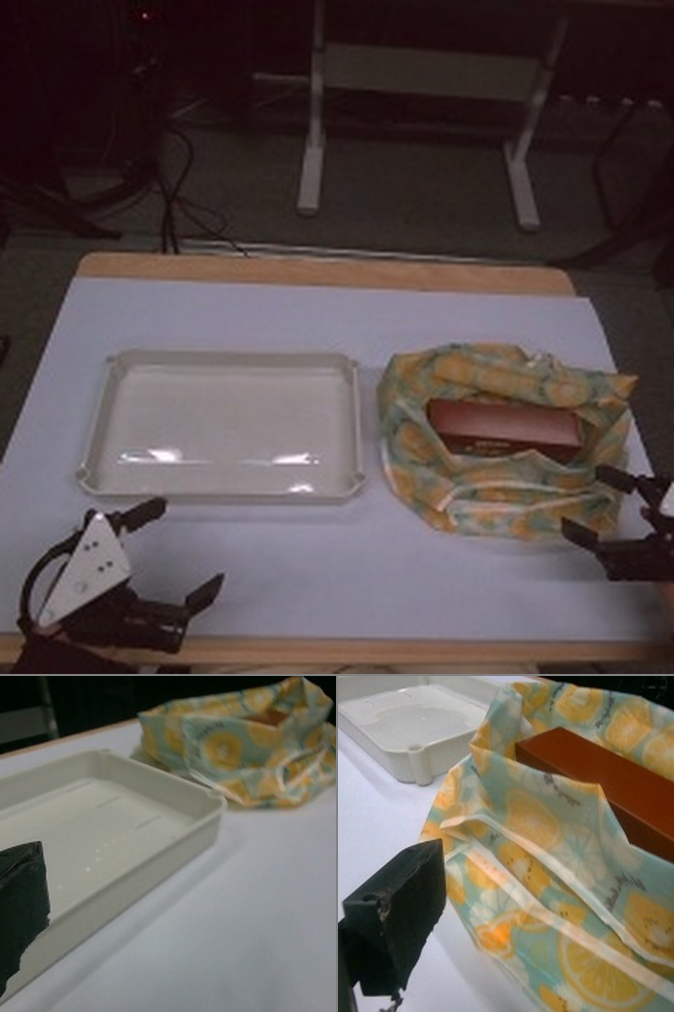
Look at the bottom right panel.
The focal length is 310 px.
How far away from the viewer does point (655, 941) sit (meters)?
0.138 meters
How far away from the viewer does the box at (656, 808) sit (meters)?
0.174 meters
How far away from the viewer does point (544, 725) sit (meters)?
0.309 meters
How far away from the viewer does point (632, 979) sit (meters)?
0.139 meters
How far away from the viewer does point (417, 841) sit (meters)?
0.234 meters
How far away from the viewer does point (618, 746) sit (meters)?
0.269 meters
